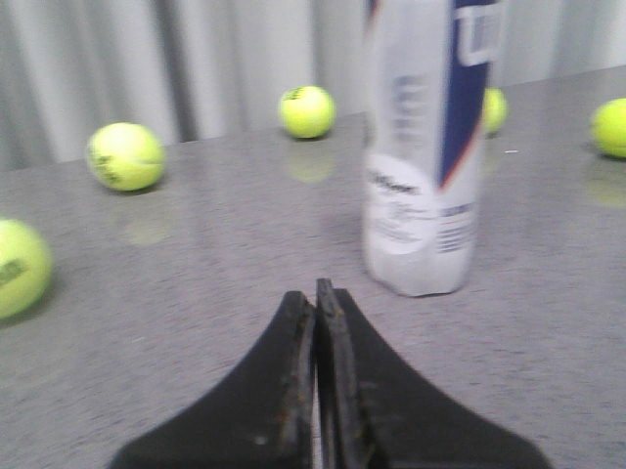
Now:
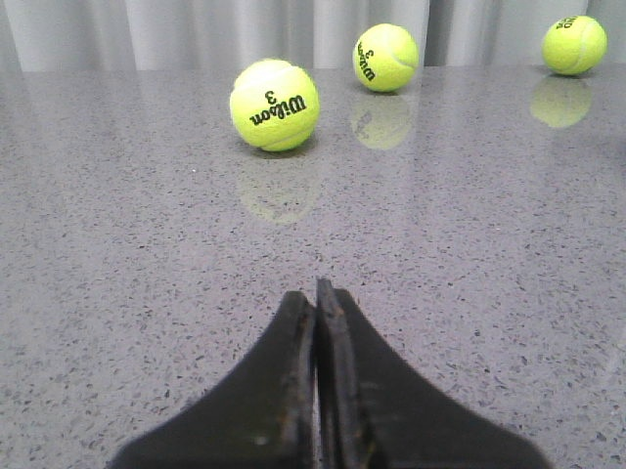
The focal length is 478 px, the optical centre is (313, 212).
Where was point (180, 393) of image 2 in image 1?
out of view
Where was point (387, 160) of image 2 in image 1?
[138, 298]
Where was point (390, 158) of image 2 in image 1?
[141, 294]
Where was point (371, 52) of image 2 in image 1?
[111, 157]
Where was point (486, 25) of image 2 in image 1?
[234, 95]
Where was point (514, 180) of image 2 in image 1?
[263, 296]
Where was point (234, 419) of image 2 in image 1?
on the gripper
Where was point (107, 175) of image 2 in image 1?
out of view
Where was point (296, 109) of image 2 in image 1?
[13, 276]
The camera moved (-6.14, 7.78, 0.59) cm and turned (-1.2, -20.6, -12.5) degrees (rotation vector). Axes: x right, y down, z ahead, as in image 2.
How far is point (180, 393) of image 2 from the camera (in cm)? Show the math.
Same point in image 1: out of view, so can't triangulate
Estimated depth ≈ 17.6 cm
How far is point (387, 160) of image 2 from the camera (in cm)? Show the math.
Same point in image 1: (138, 298)
Lens distortion: small
With the camera's turn undone = (138, 298) rotated by (1.2, 20.6, 12.5) degrees = (304, 263)
Disparity in y = 263 - 160 = 103 px
Pixels from centre = 263 - 212 = 51 px
Depth = (focal length * move down - pixels from centre * move ahead) / disparity = (478 * 7.78 - 51 * 0.59) / 103 = (3718.84 - 30.09) / 103 = 3688.75 / 103 = 35.8 cm
